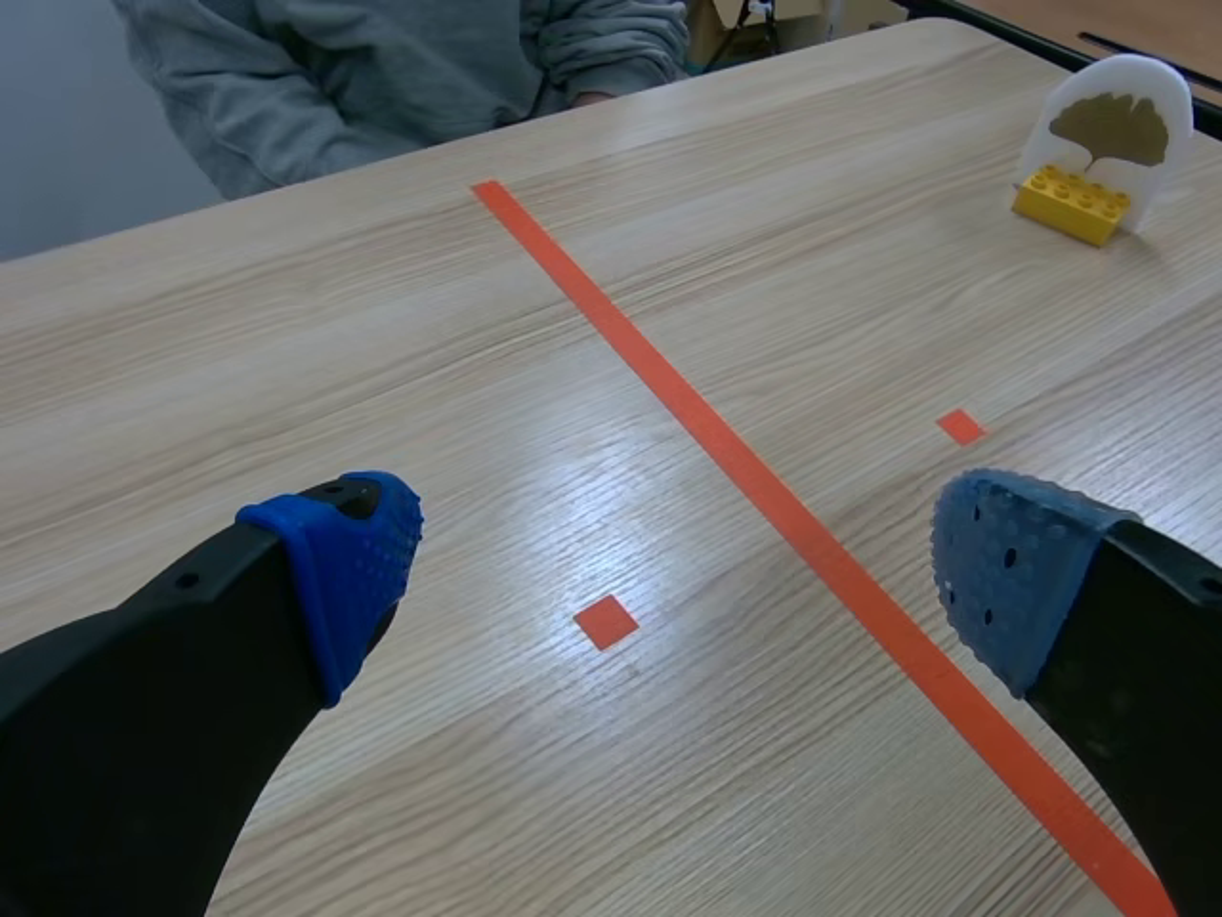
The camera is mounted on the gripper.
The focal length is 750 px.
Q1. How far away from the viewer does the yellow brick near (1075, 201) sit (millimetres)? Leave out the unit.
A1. 495

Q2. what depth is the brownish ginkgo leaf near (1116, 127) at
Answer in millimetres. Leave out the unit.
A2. 479

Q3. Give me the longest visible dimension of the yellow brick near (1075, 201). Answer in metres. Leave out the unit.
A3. 0.067

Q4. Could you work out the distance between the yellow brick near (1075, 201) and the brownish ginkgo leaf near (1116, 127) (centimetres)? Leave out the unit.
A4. 4.8

